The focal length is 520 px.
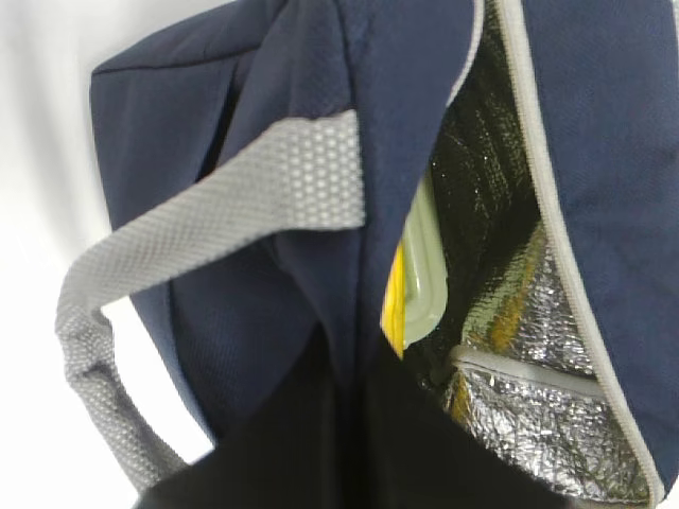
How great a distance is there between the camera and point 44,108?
7.72 inches

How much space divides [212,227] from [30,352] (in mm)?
161

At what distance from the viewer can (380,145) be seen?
8.5 centimetres

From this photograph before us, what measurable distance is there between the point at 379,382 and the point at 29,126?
0.17 meters

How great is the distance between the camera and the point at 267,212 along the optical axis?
8.9 centimetres

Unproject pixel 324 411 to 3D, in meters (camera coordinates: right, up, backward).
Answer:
(-0.002, -0.027, -0.080)

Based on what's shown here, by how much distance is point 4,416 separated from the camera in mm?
213

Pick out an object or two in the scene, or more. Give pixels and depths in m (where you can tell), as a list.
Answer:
- grey webbing handle (212, 207): 0.094 m
- lunch box lid (424, 265)
- bag (265, 127)

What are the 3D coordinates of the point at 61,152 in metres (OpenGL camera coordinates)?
(-0.107, 0.033, -0.201)

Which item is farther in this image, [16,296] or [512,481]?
[16,296]

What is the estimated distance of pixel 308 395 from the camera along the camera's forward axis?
0.08 m

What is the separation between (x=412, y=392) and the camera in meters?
0.09

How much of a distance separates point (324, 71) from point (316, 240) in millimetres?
28

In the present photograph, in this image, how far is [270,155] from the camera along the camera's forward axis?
0.286 ft

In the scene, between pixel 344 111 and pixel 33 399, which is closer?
pixel 344 111

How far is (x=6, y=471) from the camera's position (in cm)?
21.6

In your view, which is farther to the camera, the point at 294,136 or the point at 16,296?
the point at 16,296
